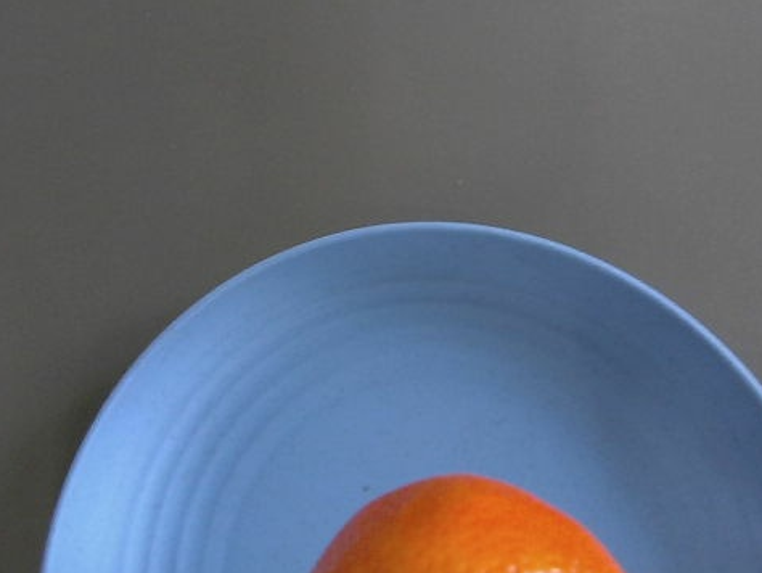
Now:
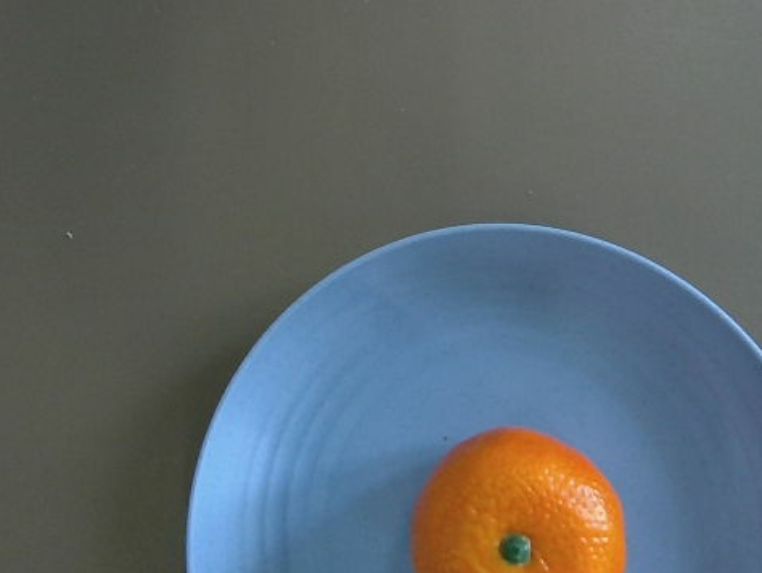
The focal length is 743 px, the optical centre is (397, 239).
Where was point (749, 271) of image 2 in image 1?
[730, 267]
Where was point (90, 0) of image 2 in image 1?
out of view
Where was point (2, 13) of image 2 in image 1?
out of view
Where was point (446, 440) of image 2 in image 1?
[367, 489]
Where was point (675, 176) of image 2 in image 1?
[637, 155]
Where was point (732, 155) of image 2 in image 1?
[704, 127]
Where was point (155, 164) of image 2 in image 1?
[15, 165]
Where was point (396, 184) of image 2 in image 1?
[302, 178]
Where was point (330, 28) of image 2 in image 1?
out of view
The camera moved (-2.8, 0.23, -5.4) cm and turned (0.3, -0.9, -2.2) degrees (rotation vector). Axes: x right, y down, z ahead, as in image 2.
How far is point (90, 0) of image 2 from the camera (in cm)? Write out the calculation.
Same point in image 1: out of view, so can't triangulate
Estimated depth ~ 34.9 cm
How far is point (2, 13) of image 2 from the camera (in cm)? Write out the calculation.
Same point in image 1: out of view, so can't triangulate
Estimated depth ~ 35.4 cm
